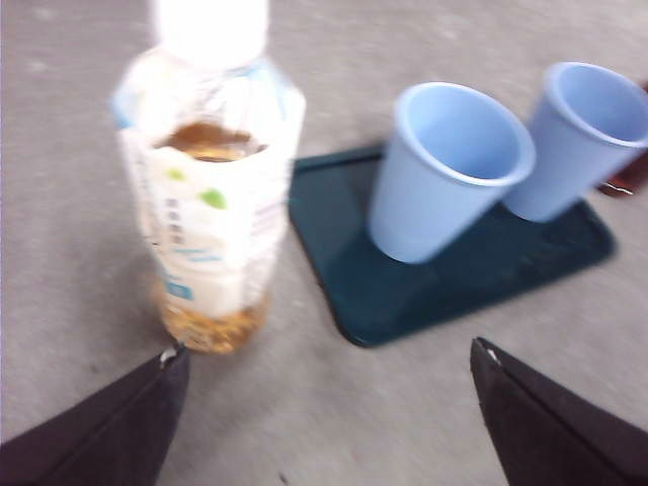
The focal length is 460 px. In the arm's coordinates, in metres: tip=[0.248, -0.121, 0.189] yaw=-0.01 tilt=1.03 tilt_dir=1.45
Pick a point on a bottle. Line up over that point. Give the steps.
Bottle: pixel (208, 113)
Spot straight below the gripper: (280, 484)
Error right in the picture ~ -0.044 m
Error up in the picture ~ 0.070 m
Picture right, in the arm's axes = (cos(yaw), sin(yaw)) = (cos(-0.01), sin(-0.01)) = (1.000, -0.010)
Picture up, in the arm's axes = (-sin(yaw), cos(yaw)) = (0.010, 1.000)
Move = error right * picture right + error up * picture up = -0.044 * (1.000, -0.010) + 0.070 * (0.010, 1.000) = (-0.043, 0.070) m
Goal = tip + move = (0.248, -0.121) + (-0.043, 0.070) = (0.205, -0.051) m
Distance to move = sqrt((-0.043)**2 + 0.070**2) = 0.082 m
Already lined up (within 0.02 m)? 0.082 >= 0.02, so no
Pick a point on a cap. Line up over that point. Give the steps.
Cap: pixel (213, 34)
Spot straight below the gripper: (280, 484)
Error right in the picture ~ -0.042 m
Error up in the picture ~ 0.073 m
Picture right, in the arm's axes = (cos(yaw), sin(yaw)) = (cos(-0.01), sin(-0.01)) = (1.000, -0.010)
Picture up, in the arm's axes = (-sin(yaw), cos(yaw)) = (0.010, 1.000)
Move = error right * picture right + error up * picture up = -0.042 * (1.000, -0.010) + 0.073 * (0.010, 1.000) = (-0.041, 0.073) m
Goal = tip + move = (0.248, -0.121) + (-0.041, 0.073) = (0.207, -0.048) m
Distance to move = sqrt((-0.041)**2 + 0.073**2) = 0.084 m
Already lined up (within 0.02 m)? 0.084 >= 0.02, so no
